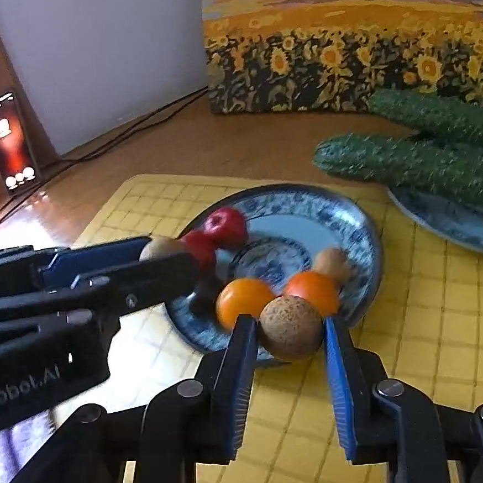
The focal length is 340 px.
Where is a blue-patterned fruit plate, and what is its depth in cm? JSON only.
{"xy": [480, 230], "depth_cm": 21.0}
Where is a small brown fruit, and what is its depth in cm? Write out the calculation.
Pixel: (290, 323)
Edge pixels: (286, 295), (296, 359)
Size in pixels = sqrt((296 - 286)^2 + (359 - 295)^2) = 65 px
Real size ≈ 2.3 cm
Distance from the camera = focal length * real size / size in pixels = 340 * 2.3 / 65 = 12.0 cm
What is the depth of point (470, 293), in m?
0.191
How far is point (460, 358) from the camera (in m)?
0.165
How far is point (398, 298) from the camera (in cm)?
19.9
